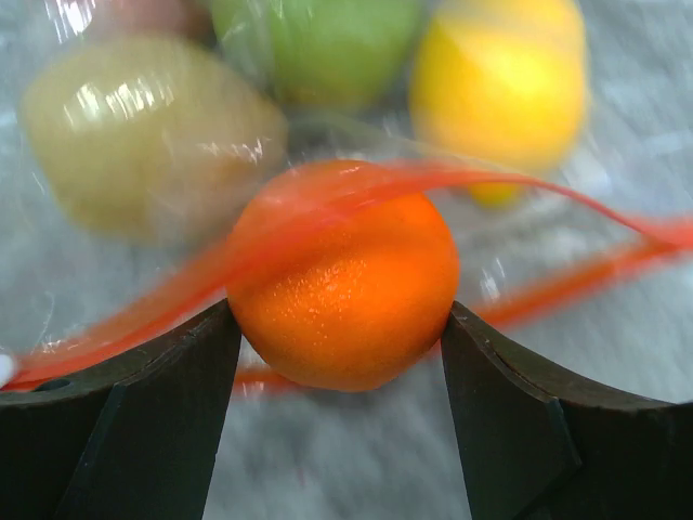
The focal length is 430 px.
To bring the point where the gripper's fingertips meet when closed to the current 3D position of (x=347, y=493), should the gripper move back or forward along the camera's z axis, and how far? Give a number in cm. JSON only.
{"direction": "forward", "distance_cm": 2.1}

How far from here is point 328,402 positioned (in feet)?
0.580

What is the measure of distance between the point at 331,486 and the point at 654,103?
0.223 meters

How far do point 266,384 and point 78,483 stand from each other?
11.5 cm

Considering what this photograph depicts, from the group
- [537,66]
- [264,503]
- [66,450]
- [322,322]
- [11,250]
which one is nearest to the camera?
[66,450]

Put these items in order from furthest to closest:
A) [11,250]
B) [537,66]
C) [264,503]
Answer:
[11,250], [264,503], [537,66]

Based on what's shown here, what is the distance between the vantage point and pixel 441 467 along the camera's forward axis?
17.1 cm

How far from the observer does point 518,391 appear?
77 millimetres

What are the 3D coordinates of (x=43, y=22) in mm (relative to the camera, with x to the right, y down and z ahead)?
(-158, -120, 214)

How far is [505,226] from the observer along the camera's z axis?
18.7 cm

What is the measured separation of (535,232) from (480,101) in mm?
66

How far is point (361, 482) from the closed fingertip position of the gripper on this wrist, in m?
0.076

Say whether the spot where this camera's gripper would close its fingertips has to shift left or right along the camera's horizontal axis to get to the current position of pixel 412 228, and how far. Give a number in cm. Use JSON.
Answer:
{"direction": "right", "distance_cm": 2.2}

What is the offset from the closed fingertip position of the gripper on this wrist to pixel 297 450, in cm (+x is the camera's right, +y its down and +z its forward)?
(-1.8, 6.0, 2.5)

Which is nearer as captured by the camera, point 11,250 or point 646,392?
point 646,392

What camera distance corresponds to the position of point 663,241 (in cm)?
18.4

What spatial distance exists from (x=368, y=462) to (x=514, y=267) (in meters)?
0.102

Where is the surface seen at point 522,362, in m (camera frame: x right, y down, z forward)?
(0.035, 0.022, 0.090)

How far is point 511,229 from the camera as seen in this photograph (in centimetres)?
18.7

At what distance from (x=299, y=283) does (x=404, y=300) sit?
0.096 ft

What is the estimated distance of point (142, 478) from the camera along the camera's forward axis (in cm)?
8.1

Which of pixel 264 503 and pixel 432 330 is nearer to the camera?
pixel 432 330

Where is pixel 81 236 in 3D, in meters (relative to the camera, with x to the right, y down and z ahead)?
(-0.125, -0.010, 0.193)

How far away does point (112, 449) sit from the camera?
71mm

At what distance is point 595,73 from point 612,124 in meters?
0.027

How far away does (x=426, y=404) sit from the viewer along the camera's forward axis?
17.5 centimetres
